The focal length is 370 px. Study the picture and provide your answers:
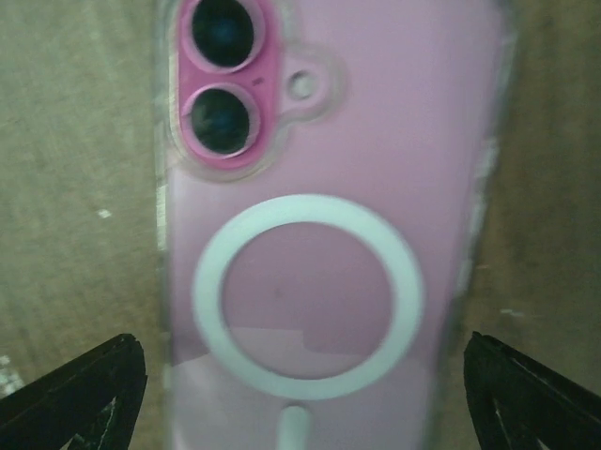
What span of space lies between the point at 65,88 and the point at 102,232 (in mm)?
37

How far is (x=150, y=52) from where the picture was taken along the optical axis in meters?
0.086

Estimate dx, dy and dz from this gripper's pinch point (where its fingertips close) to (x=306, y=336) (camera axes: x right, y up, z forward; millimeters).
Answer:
(1, 3, 9)

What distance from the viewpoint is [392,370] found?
0.107m

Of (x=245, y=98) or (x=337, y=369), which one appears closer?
(x=245, y=98)

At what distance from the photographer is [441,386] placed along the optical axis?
108mm

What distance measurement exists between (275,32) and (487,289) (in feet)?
0.280

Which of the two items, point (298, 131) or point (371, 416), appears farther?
point (371, 416)

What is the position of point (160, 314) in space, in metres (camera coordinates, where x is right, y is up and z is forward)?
(-0.040, -0.026, 0.105)

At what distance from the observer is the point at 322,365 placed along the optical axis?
0.106 m

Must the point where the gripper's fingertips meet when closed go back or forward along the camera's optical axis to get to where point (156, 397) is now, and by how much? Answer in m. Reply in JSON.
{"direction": "forward", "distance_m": 0.018}

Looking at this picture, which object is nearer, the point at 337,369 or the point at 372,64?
the point at 372,64

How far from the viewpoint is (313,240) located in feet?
0.317

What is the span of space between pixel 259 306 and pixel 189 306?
20 millimetres

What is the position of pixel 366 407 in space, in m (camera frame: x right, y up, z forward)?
(0.021, -0.056, 0.111)

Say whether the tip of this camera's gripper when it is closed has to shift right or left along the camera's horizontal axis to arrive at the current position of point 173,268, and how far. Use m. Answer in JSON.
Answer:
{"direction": "left", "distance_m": 0.036}

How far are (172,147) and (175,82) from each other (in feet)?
0.051

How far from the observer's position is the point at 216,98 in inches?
3.35

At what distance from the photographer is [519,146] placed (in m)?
0.089

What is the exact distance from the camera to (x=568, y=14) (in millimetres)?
81

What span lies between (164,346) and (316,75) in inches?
3.41

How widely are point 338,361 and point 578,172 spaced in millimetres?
80

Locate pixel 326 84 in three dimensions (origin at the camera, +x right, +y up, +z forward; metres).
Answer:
(0.007, 0.033, 0.086)

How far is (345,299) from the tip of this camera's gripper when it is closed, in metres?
0.019

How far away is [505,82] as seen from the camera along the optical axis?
8.5 cm
